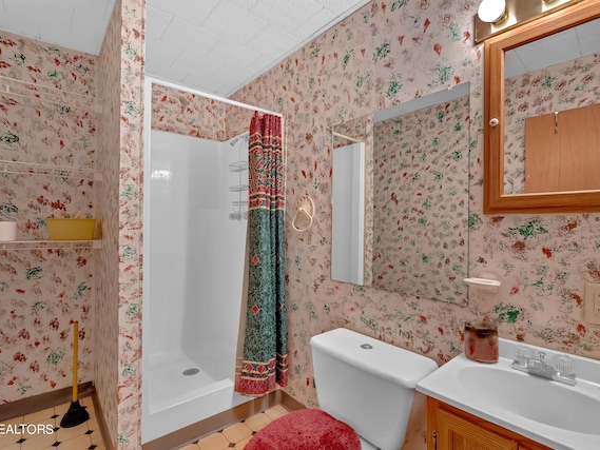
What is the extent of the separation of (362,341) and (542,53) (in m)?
1.29

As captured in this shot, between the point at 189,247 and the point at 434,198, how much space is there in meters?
2.06

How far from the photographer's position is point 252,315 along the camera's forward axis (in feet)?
6.39

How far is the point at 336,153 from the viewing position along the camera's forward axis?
176 centimetres

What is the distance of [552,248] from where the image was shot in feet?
3.43

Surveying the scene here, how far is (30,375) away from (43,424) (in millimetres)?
334

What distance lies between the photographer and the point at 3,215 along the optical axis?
77.8 inches

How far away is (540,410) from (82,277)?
2587mm

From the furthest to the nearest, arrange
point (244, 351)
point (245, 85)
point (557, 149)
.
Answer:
point (245, 85)
point (244, 351)
point (557, 149)

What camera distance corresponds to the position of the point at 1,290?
1.96 metres

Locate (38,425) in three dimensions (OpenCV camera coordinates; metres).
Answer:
(-1.57, 1.20, 1.90)

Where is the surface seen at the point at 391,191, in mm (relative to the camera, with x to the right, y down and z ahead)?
(428, -157, 1499)

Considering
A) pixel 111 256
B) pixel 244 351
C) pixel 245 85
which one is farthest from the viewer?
pixel 245 85

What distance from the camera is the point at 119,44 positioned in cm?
149

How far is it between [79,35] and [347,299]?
232 centimetres

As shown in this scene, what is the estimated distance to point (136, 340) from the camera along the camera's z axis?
1.52 meters

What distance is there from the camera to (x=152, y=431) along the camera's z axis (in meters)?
1.60

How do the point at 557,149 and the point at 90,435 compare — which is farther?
the point at 90,435

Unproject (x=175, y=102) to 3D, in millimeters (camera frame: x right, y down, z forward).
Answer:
(-1059, -1042, 2715)

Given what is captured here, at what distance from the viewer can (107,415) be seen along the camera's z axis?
1721 millimetres

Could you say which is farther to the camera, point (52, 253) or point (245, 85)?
point (245, 85)

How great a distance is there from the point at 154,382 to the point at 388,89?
240 centimetres

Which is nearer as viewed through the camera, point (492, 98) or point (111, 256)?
point (492, 98)
